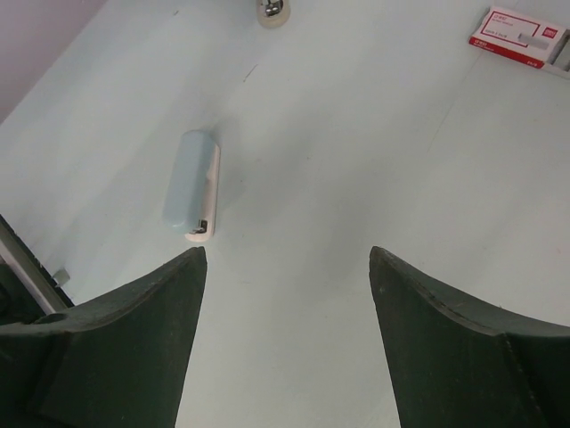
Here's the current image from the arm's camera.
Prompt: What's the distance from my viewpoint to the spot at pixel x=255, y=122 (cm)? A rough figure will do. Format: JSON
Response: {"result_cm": 36}

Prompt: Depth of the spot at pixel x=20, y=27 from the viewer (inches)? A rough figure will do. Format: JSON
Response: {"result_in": 17}

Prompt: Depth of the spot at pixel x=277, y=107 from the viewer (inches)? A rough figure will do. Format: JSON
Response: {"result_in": 14}

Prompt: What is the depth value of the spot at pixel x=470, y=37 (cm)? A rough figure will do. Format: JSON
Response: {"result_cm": 33}

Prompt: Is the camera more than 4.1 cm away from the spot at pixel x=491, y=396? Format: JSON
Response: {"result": true}

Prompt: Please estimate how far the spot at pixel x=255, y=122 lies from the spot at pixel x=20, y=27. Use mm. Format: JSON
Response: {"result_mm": 337}

